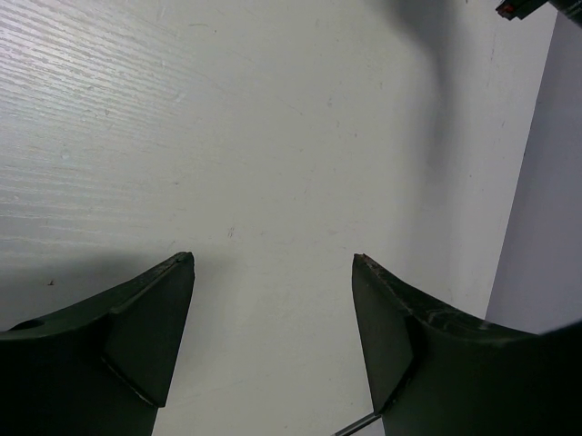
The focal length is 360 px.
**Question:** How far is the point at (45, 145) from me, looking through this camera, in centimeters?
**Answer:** 14.8

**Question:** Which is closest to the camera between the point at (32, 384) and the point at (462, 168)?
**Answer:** point at (32, 384)

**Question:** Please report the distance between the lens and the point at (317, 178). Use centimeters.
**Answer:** 27.2

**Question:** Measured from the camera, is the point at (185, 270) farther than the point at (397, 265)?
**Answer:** No

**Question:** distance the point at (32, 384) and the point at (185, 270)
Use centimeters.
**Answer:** 8.0

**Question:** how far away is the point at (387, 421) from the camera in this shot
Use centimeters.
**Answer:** 9.8

